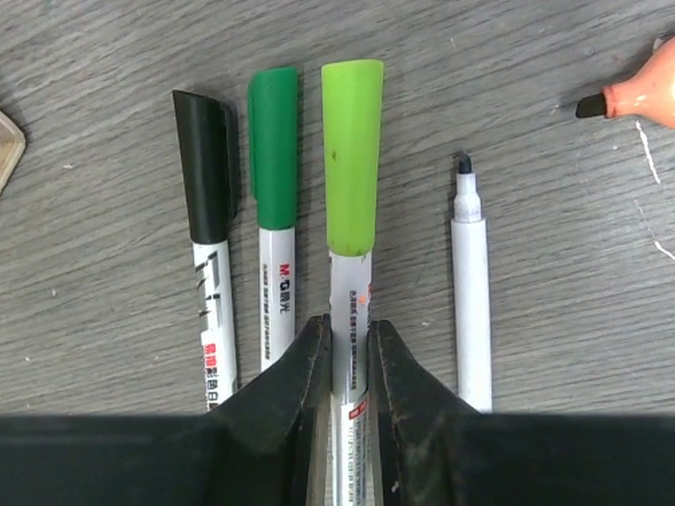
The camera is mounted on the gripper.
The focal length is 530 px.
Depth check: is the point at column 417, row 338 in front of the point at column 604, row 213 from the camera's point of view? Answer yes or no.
no
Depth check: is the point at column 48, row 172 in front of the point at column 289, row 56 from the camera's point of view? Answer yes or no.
no
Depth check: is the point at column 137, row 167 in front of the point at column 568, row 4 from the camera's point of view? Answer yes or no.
no
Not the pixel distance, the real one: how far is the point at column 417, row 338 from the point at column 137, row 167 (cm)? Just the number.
9.8
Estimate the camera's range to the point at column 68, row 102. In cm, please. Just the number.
15.8
